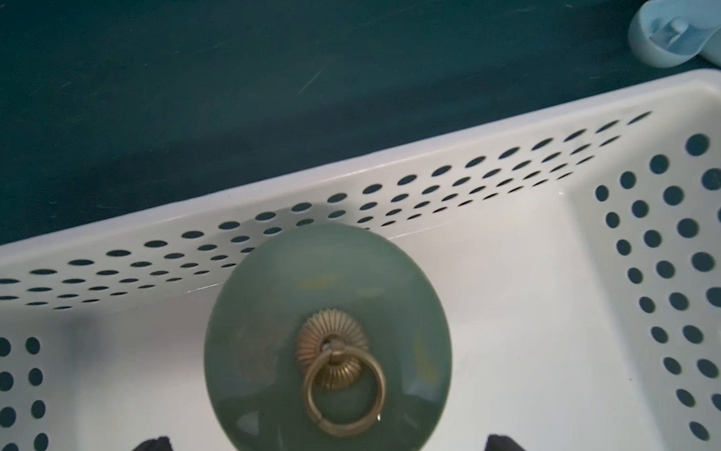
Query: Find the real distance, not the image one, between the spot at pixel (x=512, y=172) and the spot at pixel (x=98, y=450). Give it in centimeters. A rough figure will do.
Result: Roughly 25 centimeters.
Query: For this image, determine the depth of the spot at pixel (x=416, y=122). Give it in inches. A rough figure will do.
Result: Roughly 9 inches.
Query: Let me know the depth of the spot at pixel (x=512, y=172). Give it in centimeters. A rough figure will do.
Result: Roughly 17 centimeters.
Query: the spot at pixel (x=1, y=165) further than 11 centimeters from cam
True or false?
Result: True.
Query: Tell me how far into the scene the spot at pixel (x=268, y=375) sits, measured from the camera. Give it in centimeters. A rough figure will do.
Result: Roughly 9 centimeters.
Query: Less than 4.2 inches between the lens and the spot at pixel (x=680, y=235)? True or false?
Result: False.
